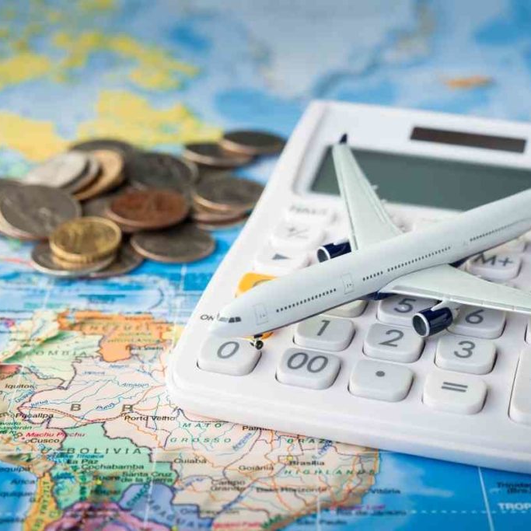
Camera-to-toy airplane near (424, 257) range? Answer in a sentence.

The camera is 39.1 cm from the toy airplane near (424, 257).

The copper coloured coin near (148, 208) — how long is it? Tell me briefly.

About 2.4 cm, I think.

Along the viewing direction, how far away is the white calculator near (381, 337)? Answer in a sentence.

The white calculator near (381, 337) sits about 37.8 cm away.

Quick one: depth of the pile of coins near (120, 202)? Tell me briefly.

Roughly 46.5 cm from the viewpoint.

